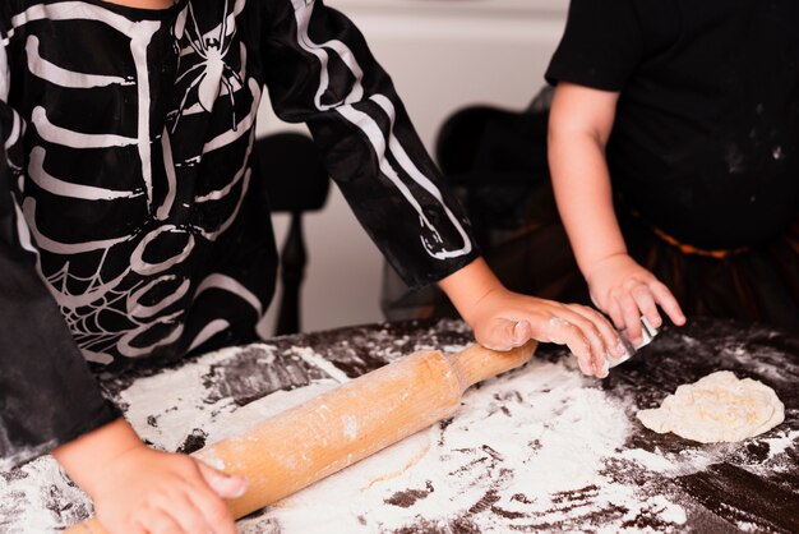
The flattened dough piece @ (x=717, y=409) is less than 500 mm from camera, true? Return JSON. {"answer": false}
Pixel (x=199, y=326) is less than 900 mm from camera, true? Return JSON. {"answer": false}
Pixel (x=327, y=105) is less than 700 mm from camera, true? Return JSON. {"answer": false}
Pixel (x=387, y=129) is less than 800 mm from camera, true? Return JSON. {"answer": false}
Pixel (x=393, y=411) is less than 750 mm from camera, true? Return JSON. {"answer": false}
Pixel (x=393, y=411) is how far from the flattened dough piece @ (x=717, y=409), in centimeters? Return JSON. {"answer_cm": 23.6}
